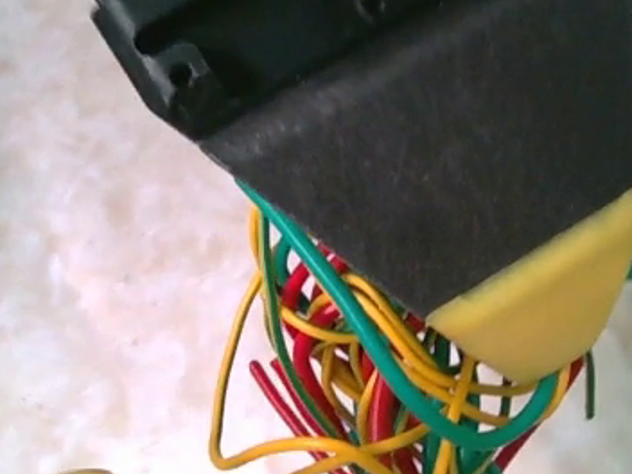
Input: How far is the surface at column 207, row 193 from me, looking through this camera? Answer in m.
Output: 0.372 meters
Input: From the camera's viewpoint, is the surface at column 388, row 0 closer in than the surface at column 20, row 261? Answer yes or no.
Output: yes
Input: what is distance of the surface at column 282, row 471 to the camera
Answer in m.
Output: 0.290 meters
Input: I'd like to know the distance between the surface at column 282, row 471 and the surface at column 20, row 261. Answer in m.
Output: 0.186 meters
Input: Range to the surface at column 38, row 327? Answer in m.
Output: 0.357 meters
